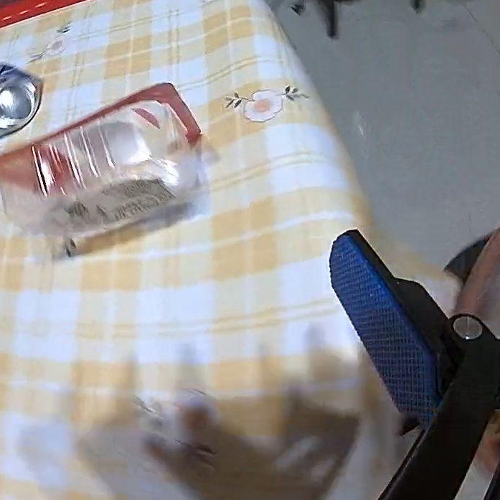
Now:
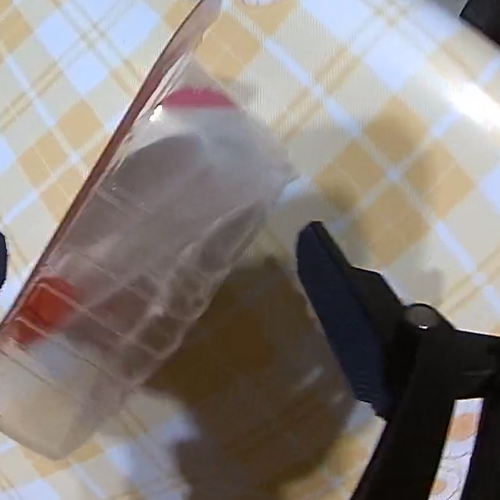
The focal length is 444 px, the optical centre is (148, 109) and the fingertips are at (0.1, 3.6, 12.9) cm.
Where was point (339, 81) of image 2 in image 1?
[254, 176]
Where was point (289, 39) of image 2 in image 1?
[248, 143]
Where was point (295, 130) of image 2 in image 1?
[221, 188]
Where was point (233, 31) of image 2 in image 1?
[230, 125]
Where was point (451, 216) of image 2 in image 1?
[258, 275]
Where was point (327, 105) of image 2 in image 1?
[241, 184]
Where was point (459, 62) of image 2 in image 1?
[314, 202]
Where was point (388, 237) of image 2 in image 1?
[225, 265]
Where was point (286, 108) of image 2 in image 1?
[224, 176]
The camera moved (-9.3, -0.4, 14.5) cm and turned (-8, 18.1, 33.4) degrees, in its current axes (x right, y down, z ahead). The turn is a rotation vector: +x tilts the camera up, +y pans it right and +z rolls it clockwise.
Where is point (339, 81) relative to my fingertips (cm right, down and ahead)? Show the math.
Match in image 1: (254, 176)
Lens distortion: noticeable, but triangulation still works here
With the camera's turn undone = (254, 176) rotated by (8, -18.1, -33.4) degrees = (120, 88)
Disparity in x = 120 - 339 = -219 px
Pixels from centre = 120 - 148 = -28 px
Depth = (focal length × move right - pixels from centre × move ahead) / disparity = (444 × (-9.3) - (-28) × 14.5) / (-219) = (-4129.2 - (-406)) / (-219) = -3723.2 / (-219) = 17.0 cm
Right of the camera ≈ 7.9 cm
Down from the camera ≈ -1.1 cm
From the fingertips = (right, down, depth) - fingertips = (7.9, -1.1, 17.0) - (0.1, 3.6, 12.9) = (7.8, -4.7, 4.1) cm
Would the fingertips close on that exact spot? no
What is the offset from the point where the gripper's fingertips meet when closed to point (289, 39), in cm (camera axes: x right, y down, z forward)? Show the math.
Match in image 1: (248, 143)
Lens distortion: small
With the camera's turn undone = (248, 143) rotated by (8, -18.1, -33.4) degrees = (98, 64)
Disparity in x = 98 - 289 = -191 px
Pixels from centre = 98 - 148 = -50 px
Depth = (focal length × move right - pixels from centre × move ahead) / disparity = (444 × (-9.3) - (-50) × 14.5) / (-191) = (-4129.2 - (-725)) / (-191) = -3404.2 / (-191) = 17.8 cm
Right of the camera ≈ 5.9 cm
Down from the camera ≈ -2.9 cm
From the fingertips = (right, down, depth) - fingertips = (5.9, -2.9, 17.8) - (0.1, 3.6, 12.9) = (5.8, -6.5, 4.9) cm
Would the fingertips close on that exact spot? no
